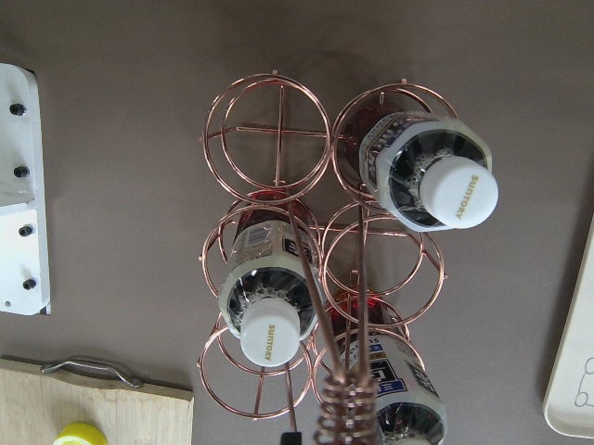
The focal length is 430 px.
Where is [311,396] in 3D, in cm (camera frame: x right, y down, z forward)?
(1.5, 19.1, 48.1)

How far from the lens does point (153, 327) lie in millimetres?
474

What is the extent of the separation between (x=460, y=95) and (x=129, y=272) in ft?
1.207

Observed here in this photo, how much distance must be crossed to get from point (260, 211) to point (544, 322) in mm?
306

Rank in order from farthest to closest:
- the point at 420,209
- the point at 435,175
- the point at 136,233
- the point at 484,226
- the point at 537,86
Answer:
the point at 136,233
the point at 484,226
the point at 537,86
the point at 420,209
the point at 435,175

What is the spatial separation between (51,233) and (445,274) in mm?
403

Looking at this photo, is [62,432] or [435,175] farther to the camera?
[62,432]

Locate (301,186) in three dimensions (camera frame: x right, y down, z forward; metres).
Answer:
(0.004, -0.037, 0.412)

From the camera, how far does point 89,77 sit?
15.77 inches

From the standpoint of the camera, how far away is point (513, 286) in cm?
42.4

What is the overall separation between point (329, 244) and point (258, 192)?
0.286 feet

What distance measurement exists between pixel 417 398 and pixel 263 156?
0.802 feet

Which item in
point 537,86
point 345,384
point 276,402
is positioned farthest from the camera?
point 276,402

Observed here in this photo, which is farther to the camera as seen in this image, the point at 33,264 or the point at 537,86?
the point at 33,264

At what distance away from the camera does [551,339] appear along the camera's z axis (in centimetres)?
43.6

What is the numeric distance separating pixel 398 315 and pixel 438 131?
236 mm

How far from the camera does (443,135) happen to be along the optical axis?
0.786ft

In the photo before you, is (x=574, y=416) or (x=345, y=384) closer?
(x=345, y=384)

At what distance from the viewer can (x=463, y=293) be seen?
0.431m

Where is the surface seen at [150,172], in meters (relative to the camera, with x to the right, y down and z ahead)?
(-0.143, -0.051, 0.422)

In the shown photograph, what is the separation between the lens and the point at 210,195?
42.4cm

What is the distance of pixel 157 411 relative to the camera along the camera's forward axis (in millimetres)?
485

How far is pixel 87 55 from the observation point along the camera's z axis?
395 mm
